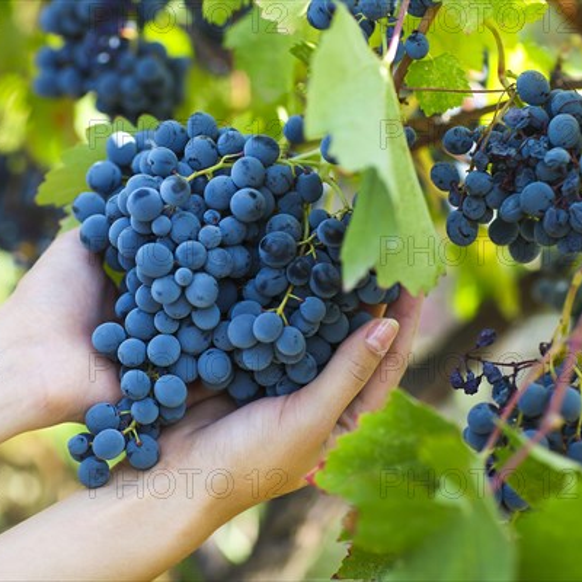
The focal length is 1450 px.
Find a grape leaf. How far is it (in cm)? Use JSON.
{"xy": [376, 147], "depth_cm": 59.1}
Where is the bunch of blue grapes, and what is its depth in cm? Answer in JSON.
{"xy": [208, 280], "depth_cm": 71.3}
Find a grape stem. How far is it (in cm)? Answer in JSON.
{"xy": [569, 354], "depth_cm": 61.8}
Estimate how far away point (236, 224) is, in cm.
71.9
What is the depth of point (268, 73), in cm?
94.7
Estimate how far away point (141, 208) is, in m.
0.712
